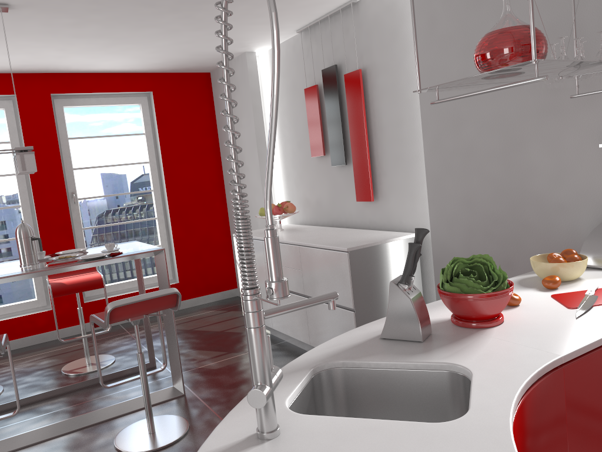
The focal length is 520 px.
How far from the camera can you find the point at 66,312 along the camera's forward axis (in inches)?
206

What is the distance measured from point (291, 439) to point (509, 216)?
2138 mm

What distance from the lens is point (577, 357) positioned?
4.48 feet

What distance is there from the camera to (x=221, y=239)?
6068 mm

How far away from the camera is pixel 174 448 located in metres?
2.81

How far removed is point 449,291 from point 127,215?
4.67 m

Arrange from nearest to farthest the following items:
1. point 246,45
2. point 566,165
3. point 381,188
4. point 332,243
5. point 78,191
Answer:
1. point 566,165
2. point 332,243
3. point 381,188
4. point 246,45
5. point 78,191

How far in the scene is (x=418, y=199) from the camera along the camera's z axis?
3.67 m

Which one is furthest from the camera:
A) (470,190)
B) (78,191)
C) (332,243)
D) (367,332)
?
(78,191)

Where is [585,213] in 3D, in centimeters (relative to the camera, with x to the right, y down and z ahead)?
(133, -6, 243)

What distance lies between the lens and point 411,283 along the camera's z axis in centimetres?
154

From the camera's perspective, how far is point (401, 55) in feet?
11.8

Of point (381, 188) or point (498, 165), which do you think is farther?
point (381, 188)

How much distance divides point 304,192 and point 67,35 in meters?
2.35

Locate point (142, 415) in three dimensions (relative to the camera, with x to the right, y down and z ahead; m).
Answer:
(-0.99, 1.18, 3.26)

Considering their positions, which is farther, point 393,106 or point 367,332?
point 393,106

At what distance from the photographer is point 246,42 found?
476 centimetres

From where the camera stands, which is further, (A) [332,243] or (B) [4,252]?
(B) [4,252]

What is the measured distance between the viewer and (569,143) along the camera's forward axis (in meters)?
2.45

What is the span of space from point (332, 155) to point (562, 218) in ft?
7.12

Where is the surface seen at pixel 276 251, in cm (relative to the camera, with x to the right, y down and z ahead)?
(-4, 5, 93)

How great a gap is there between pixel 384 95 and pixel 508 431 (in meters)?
3.13

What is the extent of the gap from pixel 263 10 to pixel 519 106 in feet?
6.91
